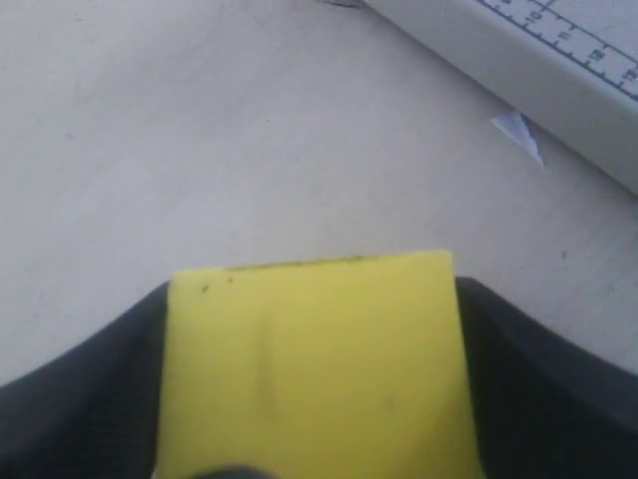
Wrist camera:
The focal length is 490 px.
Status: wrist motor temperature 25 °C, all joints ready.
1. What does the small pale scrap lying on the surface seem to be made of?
Paper or thin plastic
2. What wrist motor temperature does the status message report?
25 °C
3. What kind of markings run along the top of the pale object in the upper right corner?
Ruler-like tick marks
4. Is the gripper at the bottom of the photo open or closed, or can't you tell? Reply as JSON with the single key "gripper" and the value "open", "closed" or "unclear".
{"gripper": "unclear"}
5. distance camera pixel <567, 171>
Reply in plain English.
I'd estimate 16.2 cm.
